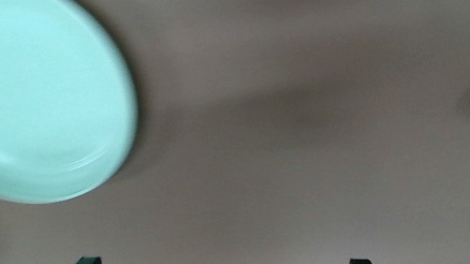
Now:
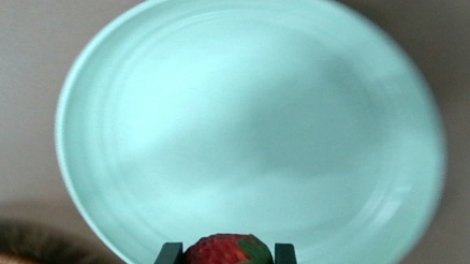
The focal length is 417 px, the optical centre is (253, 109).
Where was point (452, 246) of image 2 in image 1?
[146, 194]
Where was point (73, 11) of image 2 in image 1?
out of view
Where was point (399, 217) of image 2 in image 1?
[106, 160]
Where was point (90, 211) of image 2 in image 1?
out of view
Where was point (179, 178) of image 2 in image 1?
out of view
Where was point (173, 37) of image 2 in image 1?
out of view
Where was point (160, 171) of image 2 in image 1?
out of view
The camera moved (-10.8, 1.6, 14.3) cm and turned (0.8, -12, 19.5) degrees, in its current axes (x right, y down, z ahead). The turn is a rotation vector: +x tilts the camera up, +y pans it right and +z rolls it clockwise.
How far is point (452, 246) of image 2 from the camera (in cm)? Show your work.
Match in image 1: (146, 194)
Lens distortion: small
With the camera's turn undone = (146, 194) rotated by (-0.8, 12, -19.5) degrees = (268, 214)
Disparity in x = 268 − 452 = -184 px
Pixels from centre = 268 − 253 = 15 px
Depth = (focal length × move right − pixels from centre × move ahead) ÷ disparity = (417 × (-10.8) − 15 × 14.3) ÷ (-184) = (-4503.6 − 214.5) ÷ (-184) = -4718.1 ÷ (-184) = 25.6 cm
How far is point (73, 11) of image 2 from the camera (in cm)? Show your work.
Match in image 1: out of view, so can't triangulate
Depth ≈ 21.6 cm
